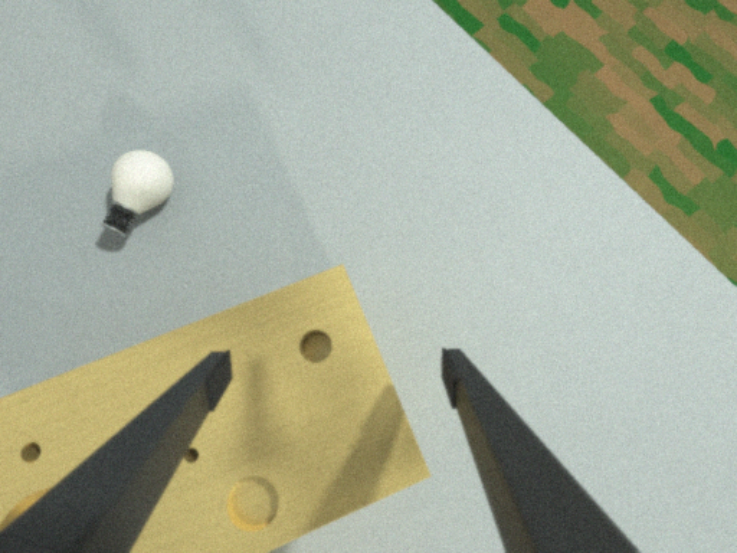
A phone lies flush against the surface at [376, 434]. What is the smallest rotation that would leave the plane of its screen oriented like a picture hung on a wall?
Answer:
90 deg
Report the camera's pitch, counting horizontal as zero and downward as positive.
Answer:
77 deg
